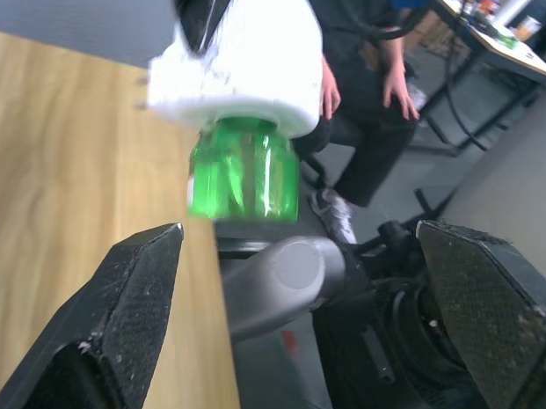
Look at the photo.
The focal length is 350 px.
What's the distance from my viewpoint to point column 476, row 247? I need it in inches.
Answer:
3.0 inches
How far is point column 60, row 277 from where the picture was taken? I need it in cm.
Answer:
28.7 centimeters
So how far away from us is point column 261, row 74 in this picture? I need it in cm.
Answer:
11.0 centimeters
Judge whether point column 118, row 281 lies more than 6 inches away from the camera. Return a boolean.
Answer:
False
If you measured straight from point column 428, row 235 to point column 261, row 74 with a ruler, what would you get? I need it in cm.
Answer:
7.1 centimeters
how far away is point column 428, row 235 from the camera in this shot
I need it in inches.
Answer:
3.9 inches
